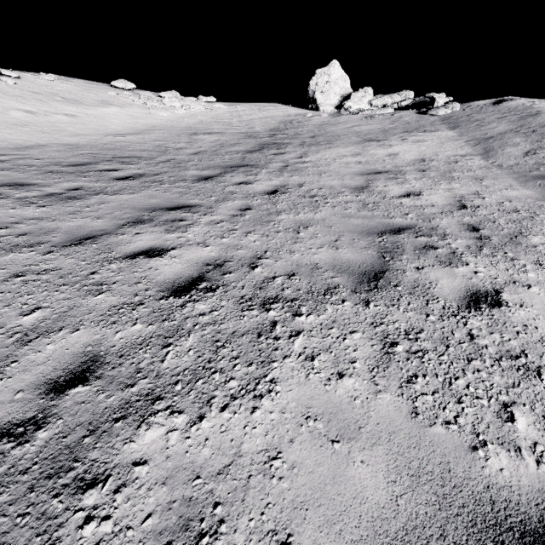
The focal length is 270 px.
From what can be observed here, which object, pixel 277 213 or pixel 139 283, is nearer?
pixel 139 283

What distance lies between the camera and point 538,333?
2.58 m

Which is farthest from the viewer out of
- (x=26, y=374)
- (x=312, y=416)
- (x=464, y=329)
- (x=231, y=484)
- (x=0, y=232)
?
(x=0, y=232)

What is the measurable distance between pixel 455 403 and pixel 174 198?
19.2 ft

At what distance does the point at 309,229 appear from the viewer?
463cm

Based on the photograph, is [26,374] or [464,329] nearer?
[26,374]

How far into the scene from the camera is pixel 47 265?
3.40 metres

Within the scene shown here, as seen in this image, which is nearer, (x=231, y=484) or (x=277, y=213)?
(x=231, y=484)

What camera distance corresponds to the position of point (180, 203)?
5633 mm

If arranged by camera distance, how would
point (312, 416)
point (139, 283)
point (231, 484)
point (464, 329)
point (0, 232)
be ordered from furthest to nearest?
point (0, 232) → point (139, 283) → point (464, 329) → point (312, 416) → point (231, 484)

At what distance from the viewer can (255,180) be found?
24.5 ft

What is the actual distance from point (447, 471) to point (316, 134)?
1452cm

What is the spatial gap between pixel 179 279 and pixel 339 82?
2239 centimetres

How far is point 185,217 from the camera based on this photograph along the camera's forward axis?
16.3ft

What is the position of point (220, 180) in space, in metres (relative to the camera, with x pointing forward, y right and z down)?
(7.39, -1.42, -2.51)

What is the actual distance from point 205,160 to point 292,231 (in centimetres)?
665

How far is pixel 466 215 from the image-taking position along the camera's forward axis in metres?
5.28

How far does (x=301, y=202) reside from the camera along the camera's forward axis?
595 centimetres

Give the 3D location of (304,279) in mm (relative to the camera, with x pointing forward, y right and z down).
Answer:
(3279, 384, 87)

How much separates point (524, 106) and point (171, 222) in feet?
58.6

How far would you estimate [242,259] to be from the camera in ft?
12.2

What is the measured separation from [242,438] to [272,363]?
609 millimetres

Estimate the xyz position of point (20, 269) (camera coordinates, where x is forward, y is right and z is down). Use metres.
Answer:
(3.29, -3.04, -0.04)
